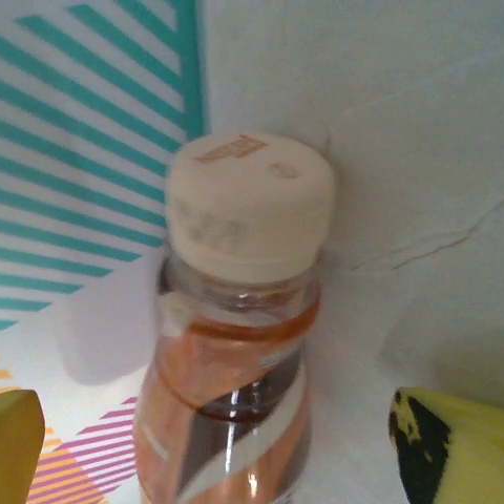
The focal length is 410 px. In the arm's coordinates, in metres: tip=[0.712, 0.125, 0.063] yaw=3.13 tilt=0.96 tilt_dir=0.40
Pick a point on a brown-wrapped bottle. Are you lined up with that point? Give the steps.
Brown-wrapped bottle: pixel (230, 347)
Spot straight below the gripper: (236, 393)
Gap right in the image ≈ -0.005 m
Gap up in the image ≈ 0.013 m
Image right, in the arm's axes = (cos(yaw), sin(yaw)) = (cos(3.13), sin(3.13)) = (-1.000, 0.012)
Image up, in the arm's axes = (-sin(yaw), cos(yaw)) = (-0.012, -1.000)
Move = gap right * image right + gap up * image up = -0.005 * (-1.000, 0.012) + 0.013 * (-0.012, -1.000) = (0.005, -0.013) m
Target = tip + move = (0.712, 0.125) + (0.005, -0.013) = (0.717, 0.112) m
Distance to move = sqrt(0.005^2 + (-0.013)^2) = 0.014 m
Lined up (within 0.02 m)? 0.014 < 0.02, so yes
